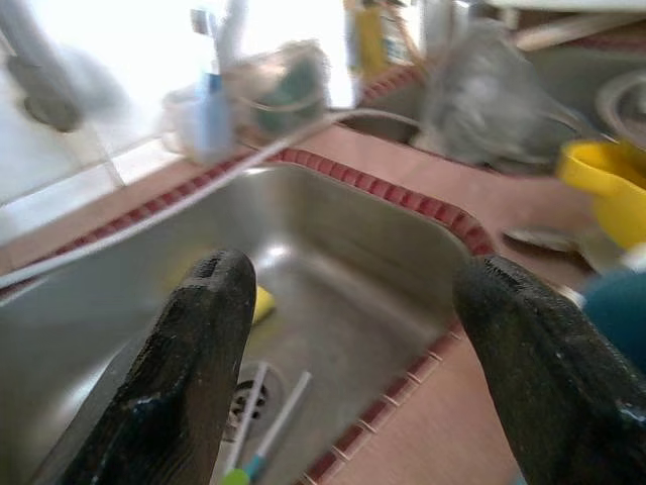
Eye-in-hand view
Query: The yellow cup or the point at column 280, row 88, farther from camera? If it isn't there, say "unknown".
Result: point at column 280, row 88
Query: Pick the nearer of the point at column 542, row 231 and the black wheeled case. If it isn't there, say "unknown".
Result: unknown
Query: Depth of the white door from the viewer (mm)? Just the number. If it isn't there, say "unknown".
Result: unknown
